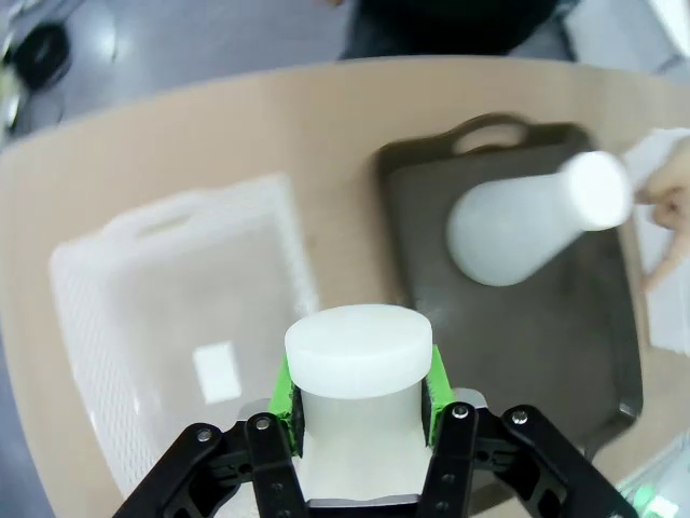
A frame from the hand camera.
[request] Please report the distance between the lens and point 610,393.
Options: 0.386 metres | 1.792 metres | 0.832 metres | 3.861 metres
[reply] 0.386 metres
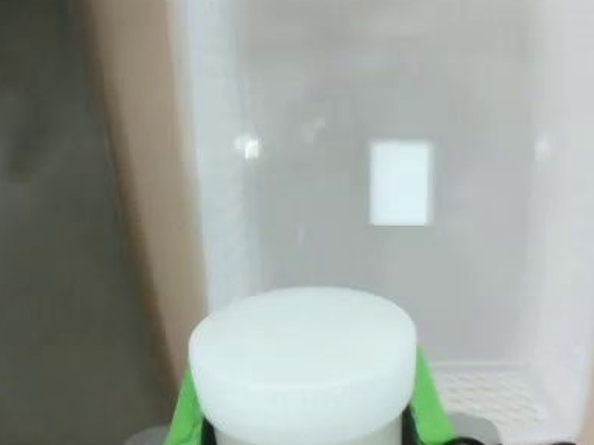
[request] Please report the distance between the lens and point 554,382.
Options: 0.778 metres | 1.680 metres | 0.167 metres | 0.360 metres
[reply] 0.360 metres
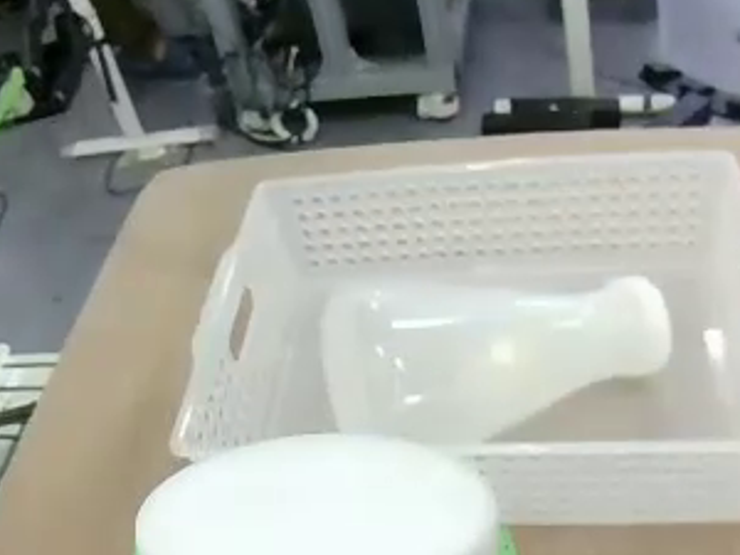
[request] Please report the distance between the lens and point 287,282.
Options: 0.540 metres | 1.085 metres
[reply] 0.540 metres
